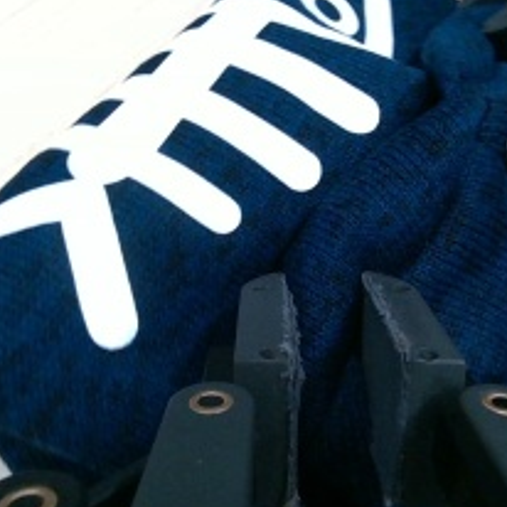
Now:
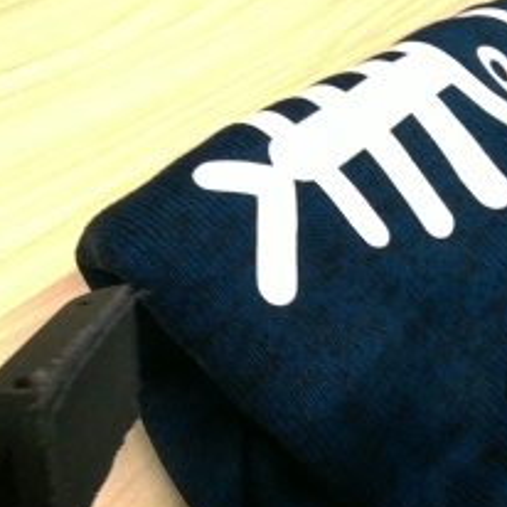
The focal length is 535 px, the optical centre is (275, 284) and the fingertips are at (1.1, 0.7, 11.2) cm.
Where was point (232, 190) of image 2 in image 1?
[27, 226]
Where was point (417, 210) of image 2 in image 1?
[269, 166]
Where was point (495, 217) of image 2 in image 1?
[369, 142]
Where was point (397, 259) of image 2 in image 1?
[256, 239]
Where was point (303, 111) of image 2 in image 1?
[105, 111]
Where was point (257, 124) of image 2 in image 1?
[55, 144]
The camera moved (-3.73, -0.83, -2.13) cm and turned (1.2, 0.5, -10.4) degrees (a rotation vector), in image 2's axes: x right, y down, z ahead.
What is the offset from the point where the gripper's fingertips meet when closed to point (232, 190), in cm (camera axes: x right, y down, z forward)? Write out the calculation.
Match in image 1: (27, 226)
Lens distortion: small
With the camera's turn undone = (27, 226) rotated by (-1.2, -0.5, 10.4) degrees = (36, 193)
Disparity in x = 36 - 232 = -196 px
Pixels from centre = 36 - 275 = -239 px
Depth = (focal length · move right - pixels from centre · move ahead) / disparity = (535 · (-3.73) - (-239) · (-2.13)) / (-196) = (-1995.55 - 509.07) / (-196) = -2504.62 / (-196) = 12.8 cm
Right of the camera = (x - centre x) · depth / focal length = (232 - 275) · 12.8 / 535 = -1.0 cm
Down from the camera = (y - centre y) · depth / focal length = (190 - 284) · 12.8 / 535 = -2.2 cm
Offset = (right, down, depth) - fingertips = (-1.0, -2.2, 12.8) - (1.1, 0.7, 11.2) = (-2.1, -2.9, 1.6) cm
Between the fingers? no
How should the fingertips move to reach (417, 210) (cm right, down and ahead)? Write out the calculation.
Match in image 1: (269, 166)
Lens distortion: small
With the camera's turn undone = (269, 166) rotated by (-1.2, -0.5, 10.4) degrees = (285, 178)
Disparity in x = 285 - 417 = -132 px
Pixels from centre = 285 - 275 = 10 px
Depth = (focal length · move right - pixels from centre · move ahead) / disparity = (535 · (-3.73) - 10 · (-2.13)) / (-132) = (-1995.55 - (-21.3)) / (-132) = -1974.25 / (-132) = 15.0 cm
Right of the camera = (x - centre x) · depth / focal length = (417 - 275) · 15.0 / 535 = 4.0 cm
Down from the camera = (y - centre y) · depth / focal length = (210 - 284) · 15.0 / 535 = -2.1 cm
Offset = (right, down, depth) - fingertips = (4.0, -2.1, 15.0) - (1.1, 0.7, 11.2) = (2.9, -2.8, 3.8) cm
Between the fingers? no
